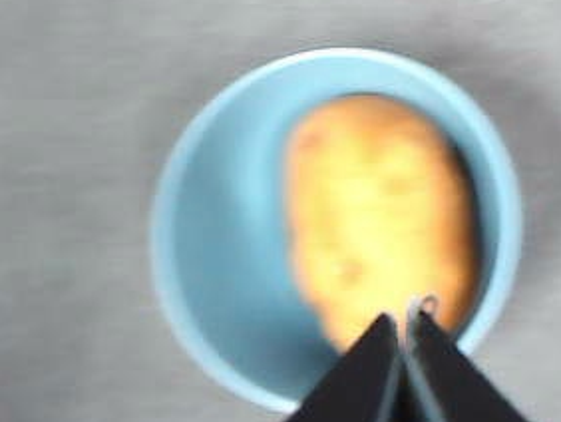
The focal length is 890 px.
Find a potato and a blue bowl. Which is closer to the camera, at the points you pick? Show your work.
Potato: at (378, 211), depth ≈ 28.7 cm
Blue bowl: at (211, 233), depth ≈ 32.3 cm
Depths: 28.7 < 32.3
Answer: potato
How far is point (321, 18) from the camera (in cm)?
37.0
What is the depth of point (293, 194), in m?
0.30
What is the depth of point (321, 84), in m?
0.32
